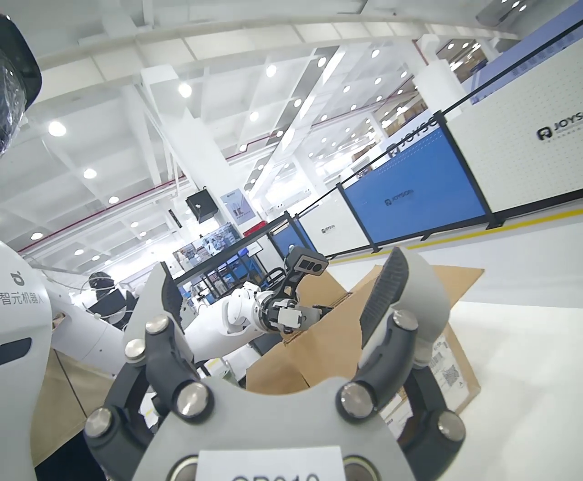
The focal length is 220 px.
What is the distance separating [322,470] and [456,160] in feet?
8.62

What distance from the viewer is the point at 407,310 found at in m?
0.07

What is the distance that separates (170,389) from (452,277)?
1.538 ft

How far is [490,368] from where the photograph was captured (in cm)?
36.6

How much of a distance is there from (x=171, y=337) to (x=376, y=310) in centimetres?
7.9

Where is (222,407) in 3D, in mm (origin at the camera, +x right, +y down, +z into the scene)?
(-17, 47, 60)

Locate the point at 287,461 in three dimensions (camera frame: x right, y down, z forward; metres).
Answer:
(0.001, 0.053, 0.050)

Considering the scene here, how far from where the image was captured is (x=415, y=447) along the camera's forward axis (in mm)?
62

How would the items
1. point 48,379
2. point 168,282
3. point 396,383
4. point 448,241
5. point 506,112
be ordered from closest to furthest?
point 396,383, point 168,282, point 48,379, point 506,112, point 448,241

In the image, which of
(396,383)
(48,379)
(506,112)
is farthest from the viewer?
(506,112)

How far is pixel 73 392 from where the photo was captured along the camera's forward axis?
60.9cm

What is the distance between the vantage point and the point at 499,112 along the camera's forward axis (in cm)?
153.4

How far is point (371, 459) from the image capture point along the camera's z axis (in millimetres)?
52

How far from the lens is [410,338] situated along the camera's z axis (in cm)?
7.0

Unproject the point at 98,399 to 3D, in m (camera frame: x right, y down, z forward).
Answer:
(-0.586, 0.506, 0.655)

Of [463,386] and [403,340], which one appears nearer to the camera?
[403,340]

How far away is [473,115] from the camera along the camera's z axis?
168.1 centimetres

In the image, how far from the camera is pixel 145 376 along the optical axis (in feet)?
0.25

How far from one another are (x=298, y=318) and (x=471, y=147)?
2.40 m

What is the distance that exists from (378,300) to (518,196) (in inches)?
101.48

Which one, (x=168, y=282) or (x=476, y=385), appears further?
(x=476, y=385)

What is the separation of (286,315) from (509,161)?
2.39 m

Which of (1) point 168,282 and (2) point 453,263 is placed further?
(2) point 453,263
